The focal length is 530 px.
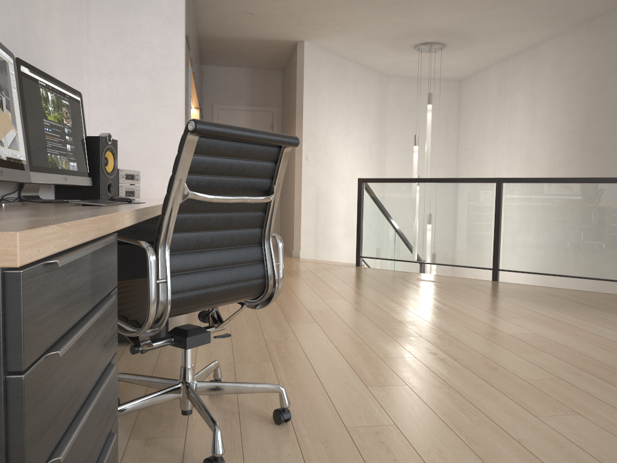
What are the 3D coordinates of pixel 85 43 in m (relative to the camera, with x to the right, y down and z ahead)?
(-1.40, -1.18, 3.37)

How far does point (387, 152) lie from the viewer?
28.0 ft

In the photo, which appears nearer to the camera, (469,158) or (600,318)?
(600,318)

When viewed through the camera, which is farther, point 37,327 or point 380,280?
point 380,280

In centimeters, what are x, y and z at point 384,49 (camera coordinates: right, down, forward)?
(99, -236, 693)

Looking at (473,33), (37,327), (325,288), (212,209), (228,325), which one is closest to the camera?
(37,327)

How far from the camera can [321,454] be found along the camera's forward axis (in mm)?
1649

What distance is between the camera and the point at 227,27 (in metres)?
6.12

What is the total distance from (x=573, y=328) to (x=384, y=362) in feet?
4.89

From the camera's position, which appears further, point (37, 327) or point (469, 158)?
point (469, 158)

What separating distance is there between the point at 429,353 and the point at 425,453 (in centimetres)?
110

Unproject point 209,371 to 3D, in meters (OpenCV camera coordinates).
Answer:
(-0.37, 0.52, 1.99)

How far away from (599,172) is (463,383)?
4.13m

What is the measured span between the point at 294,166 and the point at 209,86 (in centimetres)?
223

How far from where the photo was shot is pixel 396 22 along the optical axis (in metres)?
5.84

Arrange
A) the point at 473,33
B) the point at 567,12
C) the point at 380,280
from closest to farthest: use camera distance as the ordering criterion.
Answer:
the point at 380,280
the point at 567,12
the point at 473,33

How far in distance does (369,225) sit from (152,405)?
450 cm

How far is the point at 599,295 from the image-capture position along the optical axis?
4512 millimetres

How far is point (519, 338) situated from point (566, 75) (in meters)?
4.15

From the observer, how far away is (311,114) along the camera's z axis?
22.4ft

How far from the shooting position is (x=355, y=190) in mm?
7821

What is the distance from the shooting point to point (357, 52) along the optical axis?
7.07m

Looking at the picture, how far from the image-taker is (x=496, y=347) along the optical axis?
288cm
